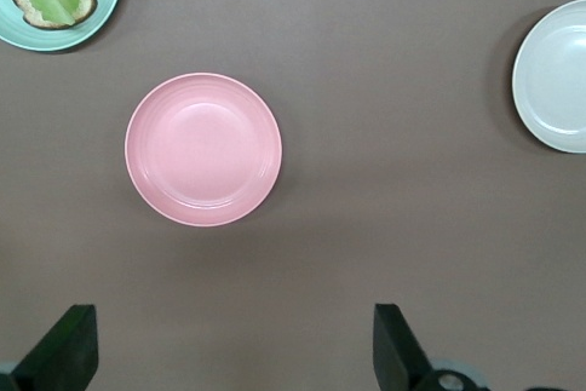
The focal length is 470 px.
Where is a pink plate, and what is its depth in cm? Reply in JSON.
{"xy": [202, 138], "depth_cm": 61.6}
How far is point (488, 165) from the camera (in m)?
0.627
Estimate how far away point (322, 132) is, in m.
0.619
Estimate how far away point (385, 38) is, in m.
0.603
